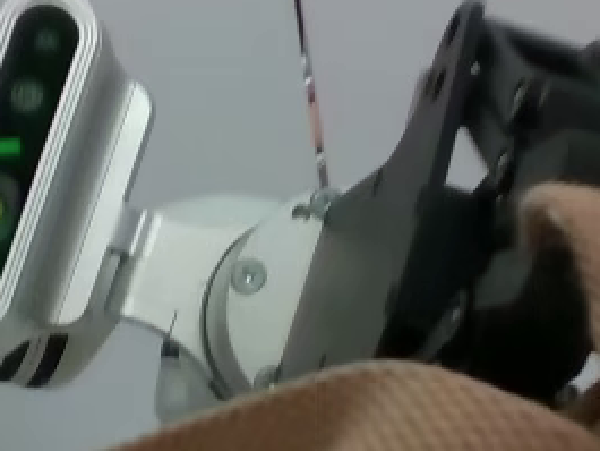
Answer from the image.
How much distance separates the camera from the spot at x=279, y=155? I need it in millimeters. Approx. 760 mm
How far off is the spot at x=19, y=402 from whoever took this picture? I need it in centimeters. Approx. 77.8 cm
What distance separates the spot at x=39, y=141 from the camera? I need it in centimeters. Approx. 26.9 cm
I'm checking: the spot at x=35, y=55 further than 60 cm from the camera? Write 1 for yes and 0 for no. 0
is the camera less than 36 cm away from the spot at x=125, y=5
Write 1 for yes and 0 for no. 0
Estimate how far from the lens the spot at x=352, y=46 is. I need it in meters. Approx. 0.748 m
